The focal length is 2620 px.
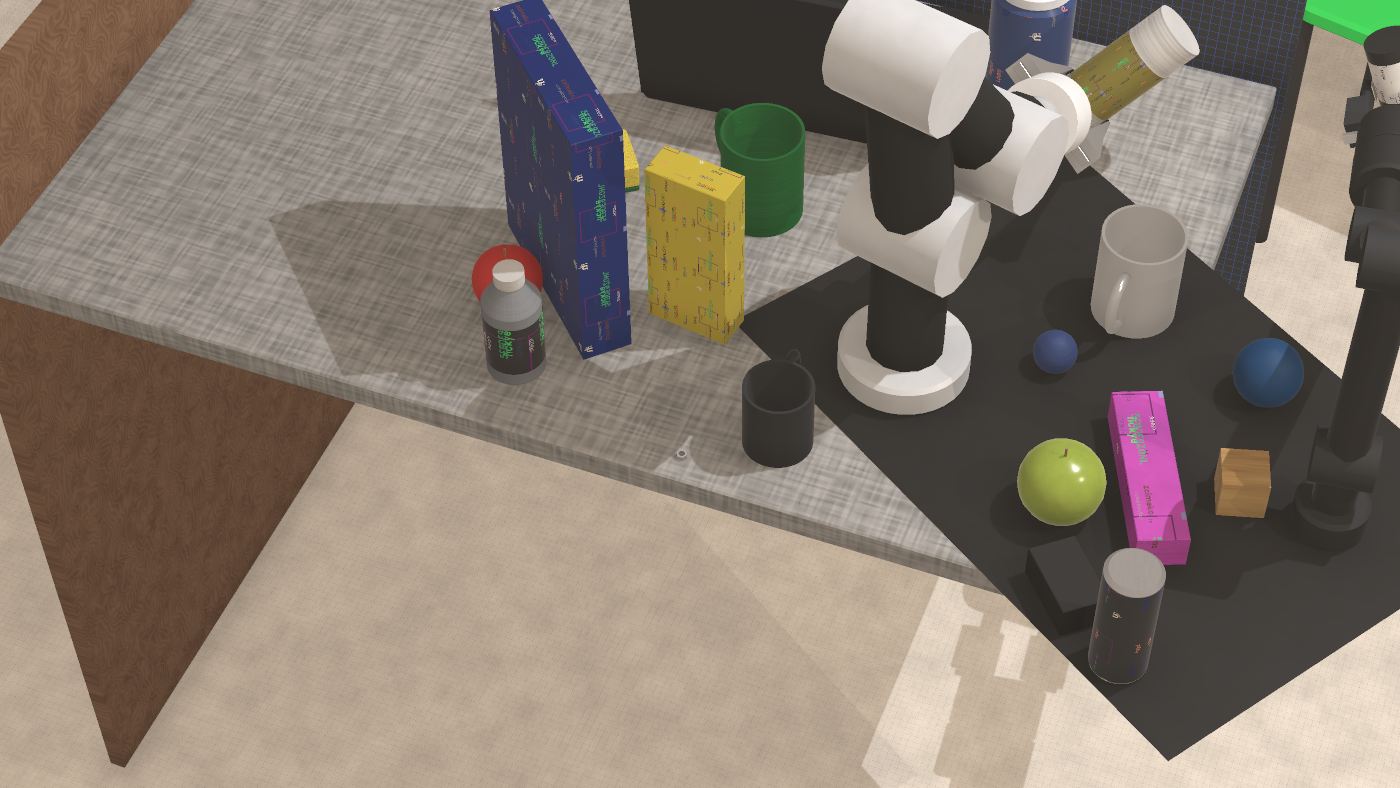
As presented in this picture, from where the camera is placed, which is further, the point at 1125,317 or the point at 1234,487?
the point at 1125,317

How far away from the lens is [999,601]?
3.472 metres

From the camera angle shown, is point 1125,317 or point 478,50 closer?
point 1125,317

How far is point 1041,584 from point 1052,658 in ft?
3.548

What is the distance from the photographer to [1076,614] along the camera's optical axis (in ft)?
7.627

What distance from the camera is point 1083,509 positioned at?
238.2cm

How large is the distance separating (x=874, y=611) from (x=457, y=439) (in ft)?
2.114

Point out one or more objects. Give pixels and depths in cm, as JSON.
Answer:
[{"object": "can", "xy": [1126, 615], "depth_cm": 222.8}]

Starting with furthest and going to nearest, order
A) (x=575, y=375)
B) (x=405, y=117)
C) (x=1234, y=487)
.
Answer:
(x=405, y=117) > (x=575, y=375) > (x=1234, y=487)

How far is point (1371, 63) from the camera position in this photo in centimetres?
263.7

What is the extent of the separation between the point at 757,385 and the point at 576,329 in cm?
19.9

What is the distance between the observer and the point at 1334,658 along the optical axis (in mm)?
3406

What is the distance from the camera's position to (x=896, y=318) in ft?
8.051

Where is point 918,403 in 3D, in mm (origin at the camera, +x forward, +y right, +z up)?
(2500, 208, -9)

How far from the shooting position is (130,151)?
2769mm

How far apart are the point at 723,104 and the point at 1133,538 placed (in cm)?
69.9

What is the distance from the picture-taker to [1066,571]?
2.345 meters

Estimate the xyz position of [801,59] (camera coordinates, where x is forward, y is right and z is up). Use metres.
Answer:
(2.677, 0.104, 0.341)
